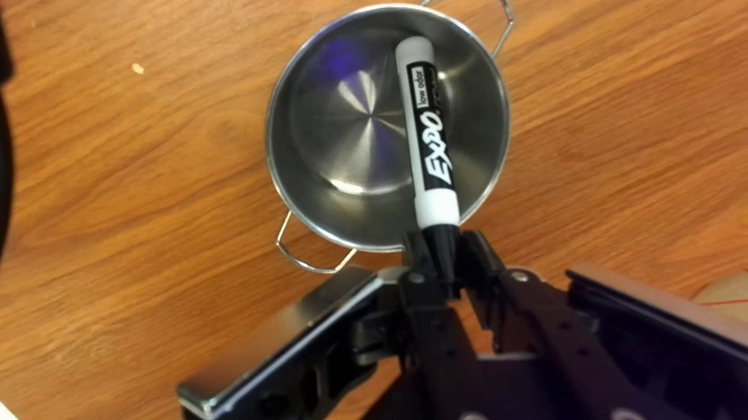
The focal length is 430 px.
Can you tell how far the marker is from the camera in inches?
6.5 inches
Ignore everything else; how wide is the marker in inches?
0.6 inches
